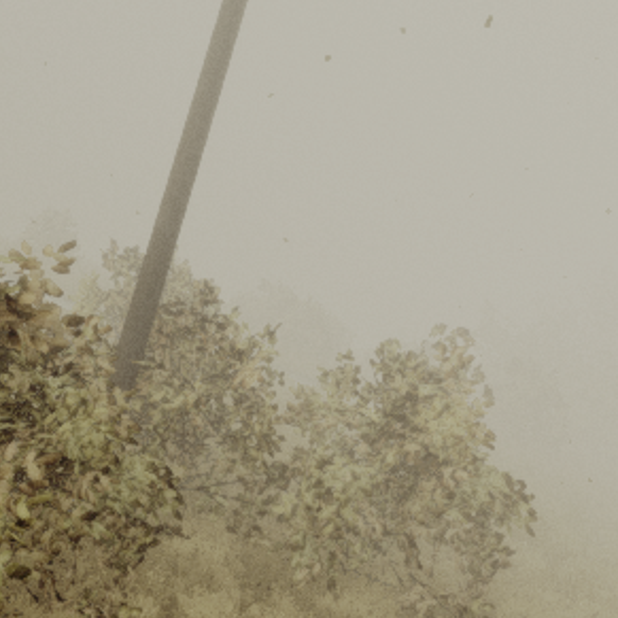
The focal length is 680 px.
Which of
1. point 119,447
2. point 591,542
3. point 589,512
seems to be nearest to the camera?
point 119,447

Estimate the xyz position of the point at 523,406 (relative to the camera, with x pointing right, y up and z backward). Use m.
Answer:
(8.36, -3.98, -27.32)

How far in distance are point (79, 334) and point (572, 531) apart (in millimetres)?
12854

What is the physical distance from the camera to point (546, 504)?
16539mm

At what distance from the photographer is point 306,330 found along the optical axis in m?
31.8

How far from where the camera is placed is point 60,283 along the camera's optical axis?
25.0 m

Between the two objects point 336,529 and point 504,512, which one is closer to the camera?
point 336,529

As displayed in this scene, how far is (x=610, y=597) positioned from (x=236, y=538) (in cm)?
637

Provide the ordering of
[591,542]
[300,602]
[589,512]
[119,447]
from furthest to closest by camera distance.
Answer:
[589,512] > [591,542] > [300,602] > [119,447]

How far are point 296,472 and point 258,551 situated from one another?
40.6 inches

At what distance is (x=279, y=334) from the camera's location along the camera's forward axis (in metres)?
34.9

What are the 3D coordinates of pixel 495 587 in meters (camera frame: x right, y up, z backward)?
(2.34, -3.56, -8.62)

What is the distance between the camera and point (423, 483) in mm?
6999

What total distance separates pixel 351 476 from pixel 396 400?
1.21 m

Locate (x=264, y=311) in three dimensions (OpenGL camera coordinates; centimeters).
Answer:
(-238, -26, -3464)

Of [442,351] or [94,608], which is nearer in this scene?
[94,608]

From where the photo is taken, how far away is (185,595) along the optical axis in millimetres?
5695

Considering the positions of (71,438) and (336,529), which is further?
(336,529)

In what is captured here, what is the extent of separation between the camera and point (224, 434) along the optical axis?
7543mm

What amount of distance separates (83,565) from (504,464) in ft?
61.6

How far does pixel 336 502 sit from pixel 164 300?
20.4 ft
